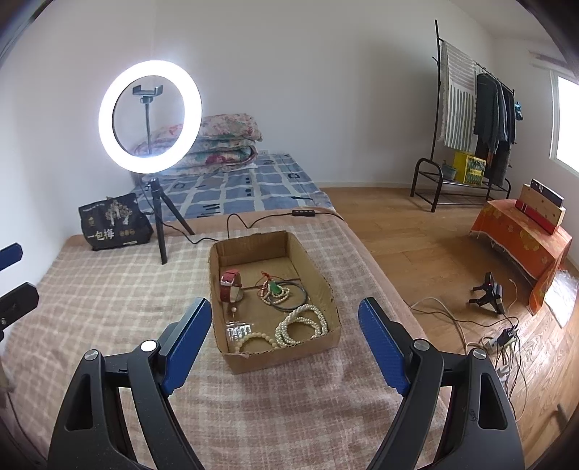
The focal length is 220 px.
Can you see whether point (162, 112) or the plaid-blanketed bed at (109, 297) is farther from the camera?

Point (162, 112)

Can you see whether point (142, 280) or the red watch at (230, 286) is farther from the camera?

Point (142, 280)

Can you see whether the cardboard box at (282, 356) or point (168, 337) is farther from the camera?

The cardboard box at (282, 356)

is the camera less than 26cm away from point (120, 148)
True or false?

False

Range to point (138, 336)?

Around 296mm

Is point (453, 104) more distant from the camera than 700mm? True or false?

True

